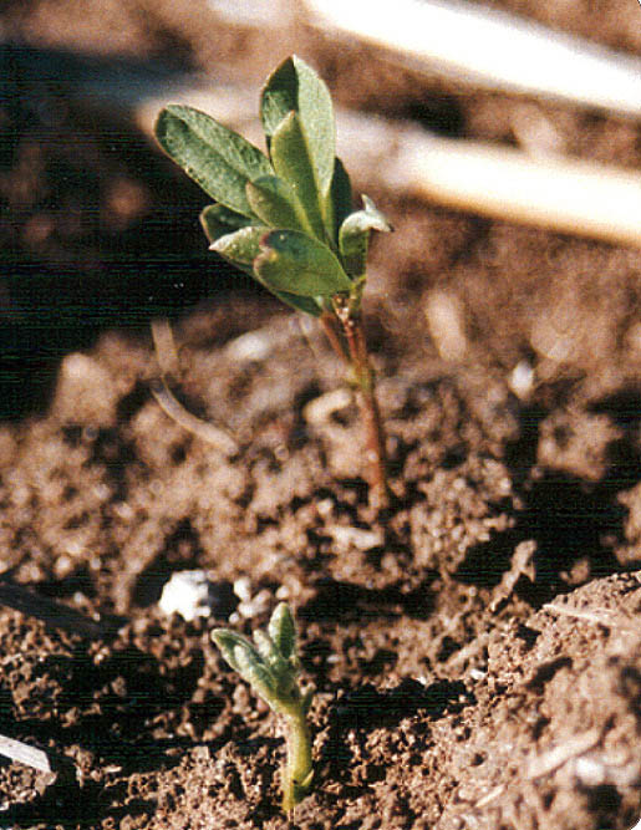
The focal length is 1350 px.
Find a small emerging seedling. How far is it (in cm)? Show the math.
Position in the image: (290, 217)
Endpoints: (264, 86), (383, 504)
Size in pixels = √((383 − 264)² + (504 − 86)²) = 435 px
True size ≈ 4.3 cm
Distance from the camera = focal length × true size / size in pixels = 1350 × 4.3 / 435 = 13.3 cm
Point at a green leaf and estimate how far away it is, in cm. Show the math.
Position in the image: (309, 110)
Endpoints: (281, 64), (329, 188)
Size in pixels = √((329 − 281)² + (188 − 64)²) = 133 px
True size ≈ 1.3 cm
Distance from the camera = focal length × true size / size in pixels = 1350 × 1.3 / 133 = 13.2 cm
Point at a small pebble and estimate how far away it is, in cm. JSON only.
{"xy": [197, 596], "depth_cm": 15.2}
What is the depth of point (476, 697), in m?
0.132
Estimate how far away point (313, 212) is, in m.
0.134
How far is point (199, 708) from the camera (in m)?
0.146
